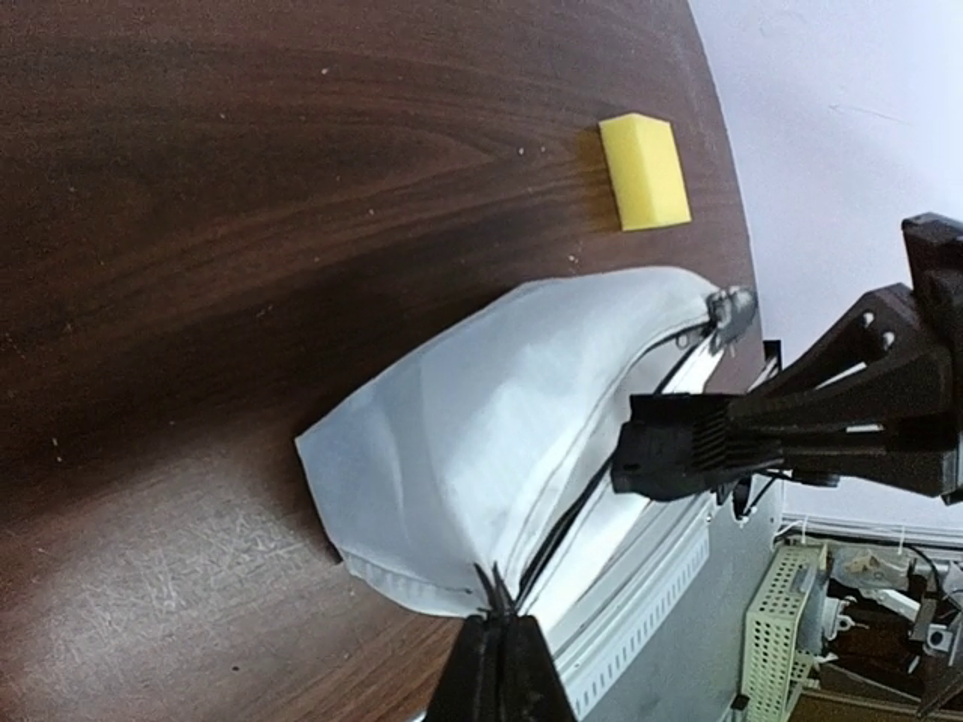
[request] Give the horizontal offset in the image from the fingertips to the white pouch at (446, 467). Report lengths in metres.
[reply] 0.014 metres left
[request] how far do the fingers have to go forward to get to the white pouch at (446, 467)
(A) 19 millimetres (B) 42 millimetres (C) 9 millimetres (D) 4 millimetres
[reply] B
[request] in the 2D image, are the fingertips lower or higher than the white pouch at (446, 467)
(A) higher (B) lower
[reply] B
